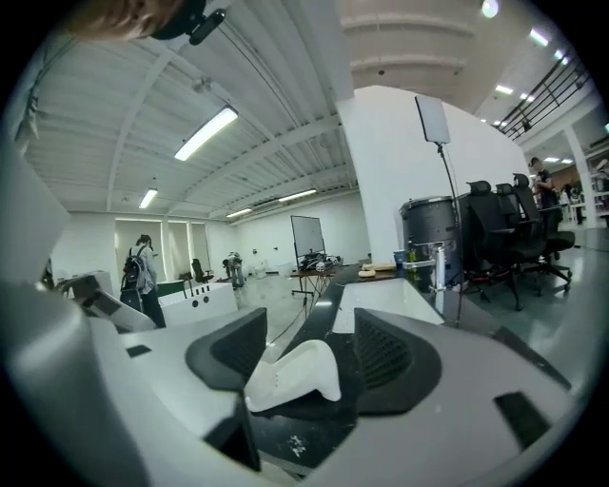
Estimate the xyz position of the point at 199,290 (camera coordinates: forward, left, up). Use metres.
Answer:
(2.086, 1.823, -0.848)

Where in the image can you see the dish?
[290, 376]

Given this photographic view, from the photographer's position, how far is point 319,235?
13.532ft

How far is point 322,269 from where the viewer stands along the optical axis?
172.9 cm

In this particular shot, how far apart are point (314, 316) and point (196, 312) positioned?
8.254 feet

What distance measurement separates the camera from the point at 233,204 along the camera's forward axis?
5.087 meters

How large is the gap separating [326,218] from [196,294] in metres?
4.521

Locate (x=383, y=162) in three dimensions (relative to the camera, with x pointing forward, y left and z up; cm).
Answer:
(143.9, -91.2, 92.2)

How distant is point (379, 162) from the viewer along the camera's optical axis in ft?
4.423

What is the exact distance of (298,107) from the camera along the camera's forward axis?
1.655 m

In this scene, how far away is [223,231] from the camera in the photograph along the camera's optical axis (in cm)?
563.4

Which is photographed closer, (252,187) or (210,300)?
(210,300)

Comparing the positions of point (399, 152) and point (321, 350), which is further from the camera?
point (399, 152)

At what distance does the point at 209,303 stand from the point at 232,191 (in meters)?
3.471

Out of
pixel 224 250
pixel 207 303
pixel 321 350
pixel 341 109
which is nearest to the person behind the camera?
pixel 321 350

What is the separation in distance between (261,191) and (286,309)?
3864mm

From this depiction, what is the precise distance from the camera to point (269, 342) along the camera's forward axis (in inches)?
61.72

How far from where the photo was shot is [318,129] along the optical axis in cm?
199.1
